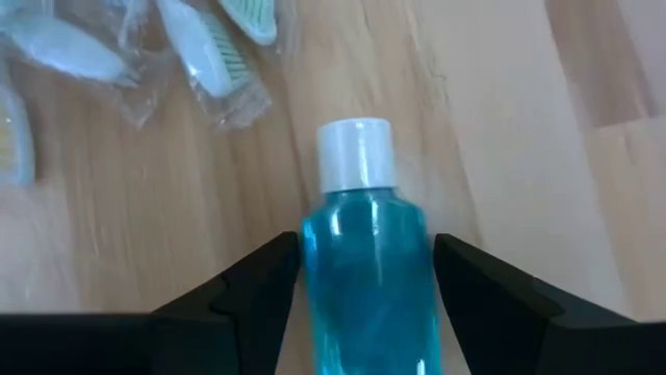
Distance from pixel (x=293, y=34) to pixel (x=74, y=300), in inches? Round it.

4 in.

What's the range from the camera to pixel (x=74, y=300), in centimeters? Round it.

9 cm.

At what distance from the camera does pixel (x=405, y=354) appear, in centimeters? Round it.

9 cm.

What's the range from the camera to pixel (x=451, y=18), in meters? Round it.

0.10 m.

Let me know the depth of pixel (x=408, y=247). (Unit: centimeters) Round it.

9 cm.

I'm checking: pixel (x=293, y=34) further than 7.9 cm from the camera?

Yes.

